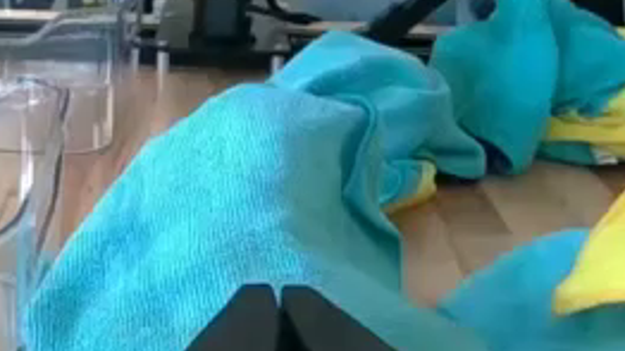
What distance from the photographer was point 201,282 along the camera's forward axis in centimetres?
25.9

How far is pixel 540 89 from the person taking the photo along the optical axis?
561mm

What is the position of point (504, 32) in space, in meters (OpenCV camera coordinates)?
(0.135, -0.102, 0.578)

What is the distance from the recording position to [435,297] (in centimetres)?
41.6

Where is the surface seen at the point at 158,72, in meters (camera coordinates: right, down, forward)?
(-0.144, -0.095, 0.706)

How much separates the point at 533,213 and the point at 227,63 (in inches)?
13.09

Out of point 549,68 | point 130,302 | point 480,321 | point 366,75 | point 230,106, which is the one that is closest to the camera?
point 130,302

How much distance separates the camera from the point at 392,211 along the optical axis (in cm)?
49.7

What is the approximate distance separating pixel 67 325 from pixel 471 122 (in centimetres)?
37.7

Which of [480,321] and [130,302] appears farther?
[480,321]

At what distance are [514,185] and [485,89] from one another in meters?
0.074

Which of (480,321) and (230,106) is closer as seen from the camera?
(230,106)

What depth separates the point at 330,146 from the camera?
32.9 centimetres

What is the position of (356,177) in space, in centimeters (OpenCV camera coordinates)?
(1.8, 0.1, 34.2)

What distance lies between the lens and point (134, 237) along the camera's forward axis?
0.287 m

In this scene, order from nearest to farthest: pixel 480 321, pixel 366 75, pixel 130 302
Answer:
pixel 130 302 → pixel 480 321 → pixel 366 75

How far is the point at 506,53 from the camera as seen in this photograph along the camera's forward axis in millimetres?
575

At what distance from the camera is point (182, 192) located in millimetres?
295

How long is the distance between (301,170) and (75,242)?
93 millimetres

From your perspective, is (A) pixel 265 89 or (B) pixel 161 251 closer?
(B) pixel 161 251

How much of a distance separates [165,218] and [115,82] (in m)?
0.367

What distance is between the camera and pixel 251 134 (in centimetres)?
30.7

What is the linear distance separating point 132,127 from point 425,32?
0.344 meters
